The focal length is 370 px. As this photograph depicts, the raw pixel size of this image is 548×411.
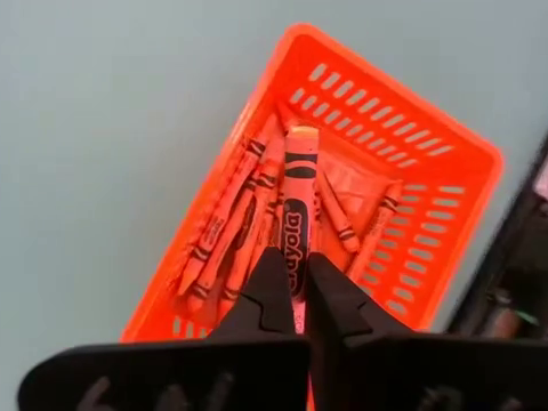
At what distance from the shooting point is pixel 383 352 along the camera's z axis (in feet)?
0.178

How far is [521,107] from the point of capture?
0.768 ft

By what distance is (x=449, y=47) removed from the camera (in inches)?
8.87

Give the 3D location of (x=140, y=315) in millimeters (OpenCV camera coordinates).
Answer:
(-50, 41, 136)

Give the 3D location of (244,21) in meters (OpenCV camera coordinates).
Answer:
(-0.016, -0.099, 0.198)

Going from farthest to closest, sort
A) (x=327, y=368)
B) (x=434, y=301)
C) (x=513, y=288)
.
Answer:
(x=513, y=288)
(x=434, y=301)
(x=327, y=368)

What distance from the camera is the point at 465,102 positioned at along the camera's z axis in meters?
0.227

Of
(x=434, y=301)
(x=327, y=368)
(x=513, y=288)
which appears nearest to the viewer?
(x=327, y=368)

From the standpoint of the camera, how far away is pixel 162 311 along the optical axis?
183 millimetres

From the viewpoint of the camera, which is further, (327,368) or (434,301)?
(434,301)

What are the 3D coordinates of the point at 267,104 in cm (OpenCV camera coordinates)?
(-0.3, -4.8, 17.8)

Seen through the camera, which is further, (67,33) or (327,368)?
(67,33)

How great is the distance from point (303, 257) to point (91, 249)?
5.09 inches

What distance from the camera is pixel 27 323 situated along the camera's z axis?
0.172 m

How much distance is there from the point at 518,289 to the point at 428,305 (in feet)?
0.235

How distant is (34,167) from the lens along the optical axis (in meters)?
0.174

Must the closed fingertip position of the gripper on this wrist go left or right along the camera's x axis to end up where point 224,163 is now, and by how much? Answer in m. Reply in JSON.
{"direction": "left", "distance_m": 0.025}

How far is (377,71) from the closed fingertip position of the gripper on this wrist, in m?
0.095

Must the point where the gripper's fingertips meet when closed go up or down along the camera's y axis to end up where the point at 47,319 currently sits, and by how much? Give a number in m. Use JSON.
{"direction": "down", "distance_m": 0.036}

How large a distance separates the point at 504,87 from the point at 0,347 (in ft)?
1.023

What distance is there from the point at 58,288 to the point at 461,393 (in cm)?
18.6

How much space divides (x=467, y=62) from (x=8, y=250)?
0.895ft

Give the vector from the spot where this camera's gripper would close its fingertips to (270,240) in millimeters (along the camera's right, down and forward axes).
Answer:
(-8, -1, 84)

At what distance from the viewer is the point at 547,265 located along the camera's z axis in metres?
0.181

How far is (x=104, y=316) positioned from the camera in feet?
0.592

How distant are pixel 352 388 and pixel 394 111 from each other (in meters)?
0.136
